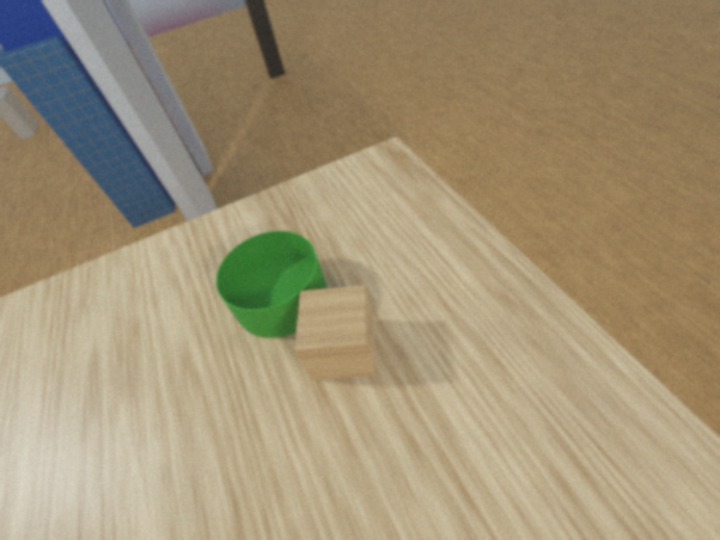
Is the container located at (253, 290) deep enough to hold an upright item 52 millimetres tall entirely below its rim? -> no
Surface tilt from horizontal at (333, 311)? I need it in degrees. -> 0°
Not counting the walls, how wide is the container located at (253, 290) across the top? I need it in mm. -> 70 millimetres
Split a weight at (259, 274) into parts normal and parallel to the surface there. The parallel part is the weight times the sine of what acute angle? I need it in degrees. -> 1°
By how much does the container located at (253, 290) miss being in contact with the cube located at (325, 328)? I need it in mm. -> 4 millimetres
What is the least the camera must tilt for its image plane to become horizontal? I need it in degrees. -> 40°
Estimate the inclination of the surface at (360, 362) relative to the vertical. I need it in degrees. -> 0°
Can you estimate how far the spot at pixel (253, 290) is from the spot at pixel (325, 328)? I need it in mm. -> 95 millimetres
